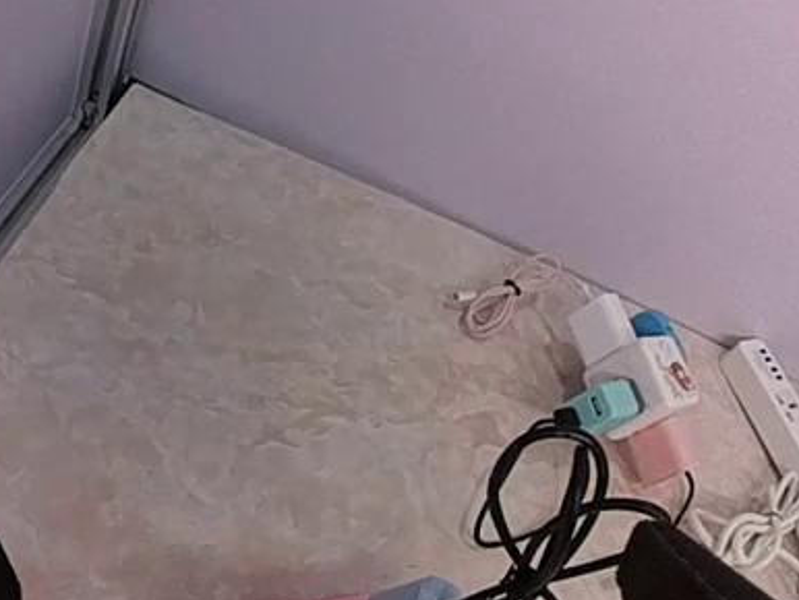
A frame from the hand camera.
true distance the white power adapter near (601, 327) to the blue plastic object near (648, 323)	1.7 inches
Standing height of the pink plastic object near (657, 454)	2.1 inches
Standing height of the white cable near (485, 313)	1.3 inches
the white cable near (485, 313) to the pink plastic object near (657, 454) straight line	6.6 inches
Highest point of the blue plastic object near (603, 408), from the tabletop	2.8 inches
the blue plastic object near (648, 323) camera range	19.6 inches
